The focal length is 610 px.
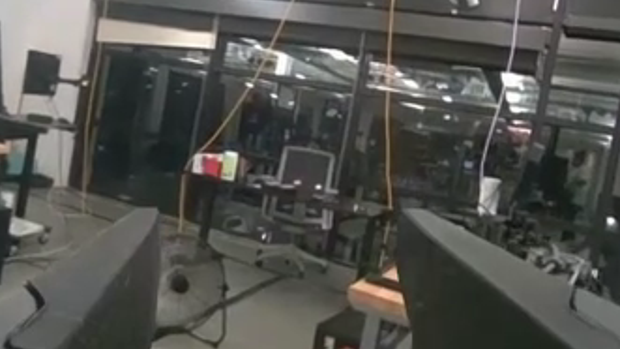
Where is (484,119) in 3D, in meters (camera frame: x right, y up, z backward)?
(1.306, 0.433, -4.794)

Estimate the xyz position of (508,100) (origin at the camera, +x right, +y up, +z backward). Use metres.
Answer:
(1.480, 0.572, -4.763)

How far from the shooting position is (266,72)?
203.03 inches

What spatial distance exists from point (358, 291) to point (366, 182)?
2933 millimetres

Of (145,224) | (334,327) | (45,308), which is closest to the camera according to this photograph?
(45,308)

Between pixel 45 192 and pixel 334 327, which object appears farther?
pixel 45 192

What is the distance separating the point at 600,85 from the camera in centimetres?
460.5

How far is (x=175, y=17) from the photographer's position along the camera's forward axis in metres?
5.325

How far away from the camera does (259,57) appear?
517.4 centimetres

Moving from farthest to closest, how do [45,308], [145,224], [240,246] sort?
[240,246] → [145,224] → [45,308]

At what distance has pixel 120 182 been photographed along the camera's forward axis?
540.6cm

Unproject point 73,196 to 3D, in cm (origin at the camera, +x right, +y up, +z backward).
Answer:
(-220.1, -20.3, -546.2)

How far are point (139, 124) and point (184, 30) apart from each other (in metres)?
0.943

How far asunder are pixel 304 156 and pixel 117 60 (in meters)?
2.051

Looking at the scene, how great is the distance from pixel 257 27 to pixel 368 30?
3.118 feet

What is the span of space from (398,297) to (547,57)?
10.671 ft

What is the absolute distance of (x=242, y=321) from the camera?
396.4 cm

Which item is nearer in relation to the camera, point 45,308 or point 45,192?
point 45,308

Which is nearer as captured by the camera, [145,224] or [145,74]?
[145,224]

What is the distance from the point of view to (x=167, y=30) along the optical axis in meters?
5.337

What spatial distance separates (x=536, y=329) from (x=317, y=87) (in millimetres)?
5059

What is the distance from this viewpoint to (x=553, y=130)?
4643 mm

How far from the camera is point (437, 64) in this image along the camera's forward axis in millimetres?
4888
